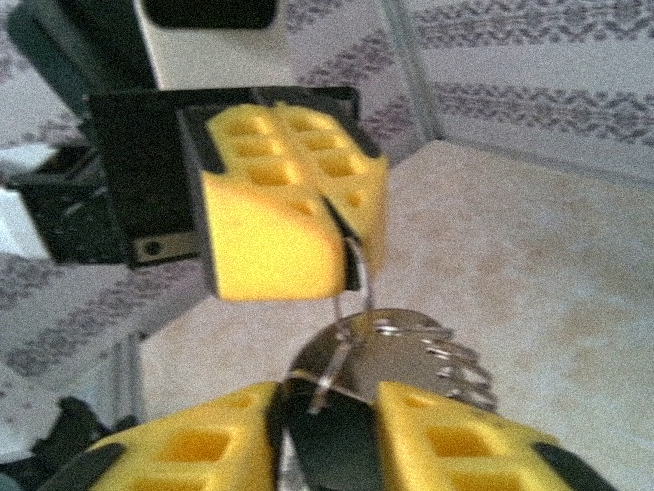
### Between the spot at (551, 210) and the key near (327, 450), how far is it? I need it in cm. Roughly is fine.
55

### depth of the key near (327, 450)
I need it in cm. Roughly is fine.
10

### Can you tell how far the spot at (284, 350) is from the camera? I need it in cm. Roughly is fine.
56

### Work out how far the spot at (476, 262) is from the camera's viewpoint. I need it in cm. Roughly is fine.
53

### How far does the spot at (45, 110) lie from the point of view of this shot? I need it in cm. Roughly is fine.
58

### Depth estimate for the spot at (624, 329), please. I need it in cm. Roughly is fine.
38

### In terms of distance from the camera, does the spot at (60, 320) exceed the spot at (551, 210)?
Yes

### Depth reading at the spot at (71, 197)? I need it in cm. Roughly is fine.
22

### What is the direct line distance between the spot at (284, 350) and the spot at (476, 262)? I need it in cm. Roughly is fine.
29

